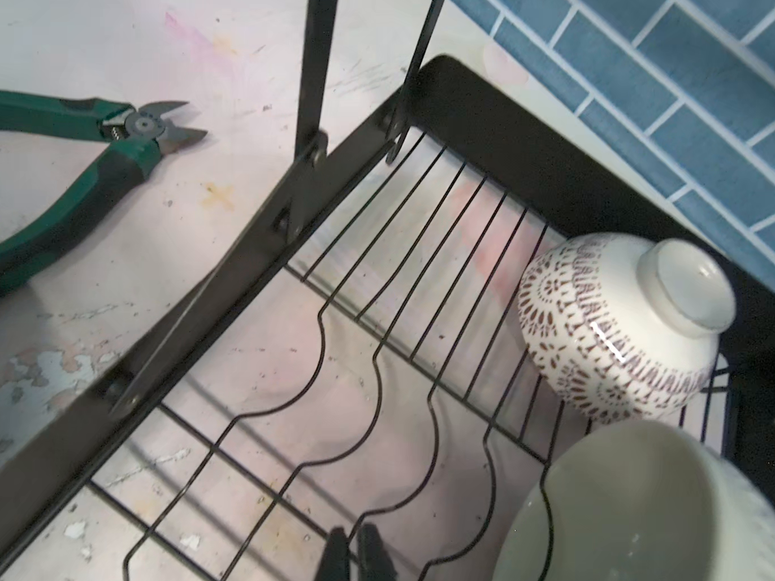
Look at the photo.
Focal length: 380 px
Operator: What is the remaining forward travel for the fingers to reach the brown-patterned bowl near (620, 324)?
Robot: Roughly 10.9 centimeters.
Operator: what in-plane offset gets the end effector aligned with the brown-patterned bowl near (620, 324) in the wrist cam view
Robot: Right: 13.8 centimeters, up: 0.3 centimeters.
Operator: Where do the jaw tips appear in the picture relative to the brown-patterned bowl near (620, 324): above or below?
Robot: Below.
